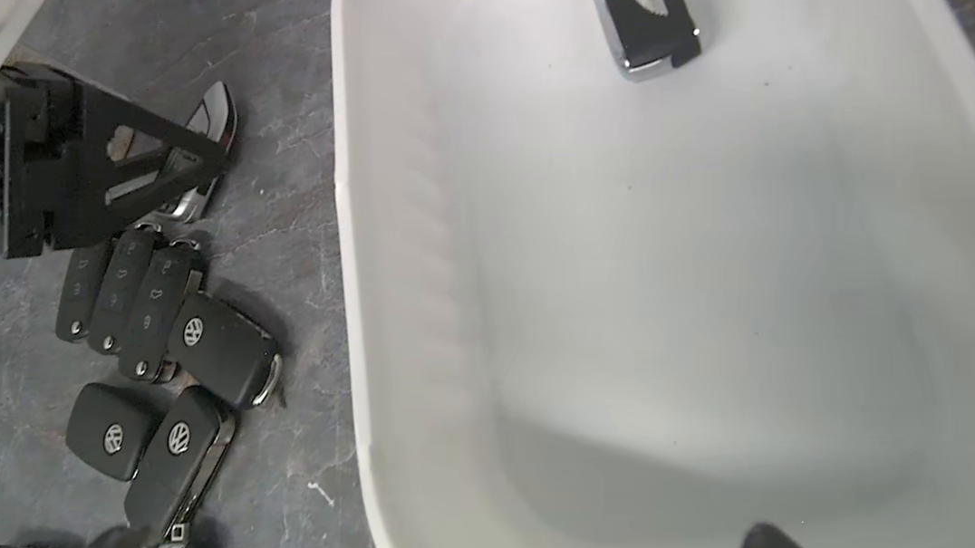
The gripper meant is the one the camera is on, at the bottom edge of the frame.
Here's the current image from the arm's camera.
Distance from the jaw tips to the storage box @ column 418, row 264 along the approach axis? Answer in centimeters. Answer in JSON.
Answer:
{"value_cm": 12.6}
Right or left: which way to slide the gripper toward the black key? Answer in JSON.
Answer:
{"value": "right"}
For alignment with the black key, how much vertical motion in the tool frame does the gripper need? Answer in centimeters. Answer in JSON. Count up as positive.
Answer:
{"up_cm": 4.6}
